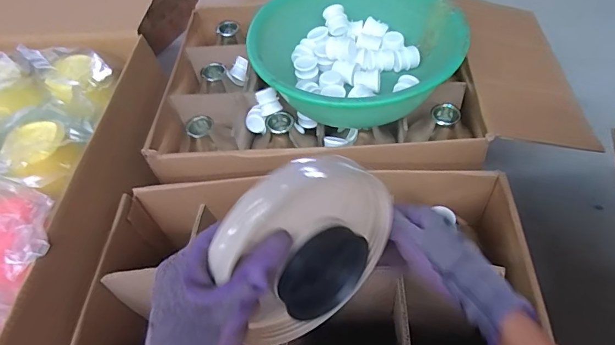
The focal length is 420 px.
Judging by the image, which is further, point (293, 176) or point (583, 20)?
point (583, 20)

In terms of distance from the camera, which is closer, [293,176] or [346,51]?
[293,176]

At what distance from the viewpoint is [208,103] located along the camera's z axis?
0.854m

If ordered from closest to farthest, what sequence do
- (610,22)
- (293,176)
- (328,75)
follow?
1. (293,176)
2. (328,75)
3. (610,22)

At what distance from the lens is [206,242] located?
10.77 inches

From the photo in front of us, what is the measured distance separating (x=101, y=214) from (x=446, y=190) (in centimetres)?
54.2

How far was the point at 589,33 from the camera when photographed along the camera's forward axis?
1774 mm

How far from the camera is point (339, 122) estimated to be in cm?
72.9

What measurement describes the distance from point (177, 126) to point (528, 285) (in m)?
0.663

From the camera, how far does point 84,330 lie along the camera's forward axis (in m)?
0.560

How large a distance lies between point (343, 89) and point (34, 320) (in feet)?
1.782

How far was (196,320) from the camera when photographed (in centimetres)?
24.6

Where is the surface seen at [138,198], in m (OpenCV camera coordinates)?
(-0.270, 0.042, 0.688)

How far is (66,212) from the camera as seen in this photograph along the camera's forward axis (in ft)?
1.938

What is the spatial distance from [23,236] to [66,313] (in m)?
0.112

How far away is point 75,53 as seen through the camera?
81.1 cm

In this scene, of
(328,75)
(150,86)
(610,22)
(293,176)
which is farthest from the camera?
(610,22)

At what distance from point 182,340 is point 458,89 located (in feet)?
2.229

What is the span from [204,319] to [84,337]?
40.7cm

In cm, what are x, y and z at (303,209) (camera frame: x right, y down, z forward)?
(-0.2, 2.6, 29.2)

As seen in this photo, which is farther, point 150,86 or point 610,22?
point 610,22

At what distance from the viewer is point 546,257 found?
88.4cm

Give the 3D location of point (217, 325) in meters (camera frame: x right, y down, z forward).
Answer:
(-0.052, 0.090, 0.247)
